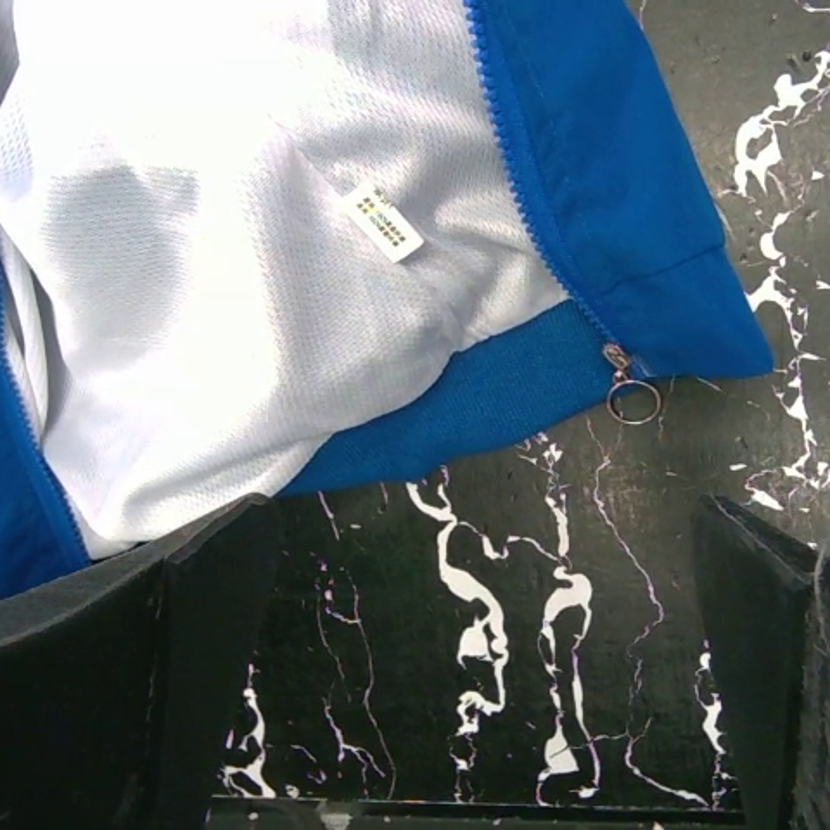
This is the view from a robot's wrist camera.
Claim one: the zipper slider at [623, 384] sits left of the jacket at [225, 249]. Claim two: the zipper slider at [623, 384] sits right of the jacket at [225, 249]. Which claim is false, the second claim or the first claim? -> the first claim
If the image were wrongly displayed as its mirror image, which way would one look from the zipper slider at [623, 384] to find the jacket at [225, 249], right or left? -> right
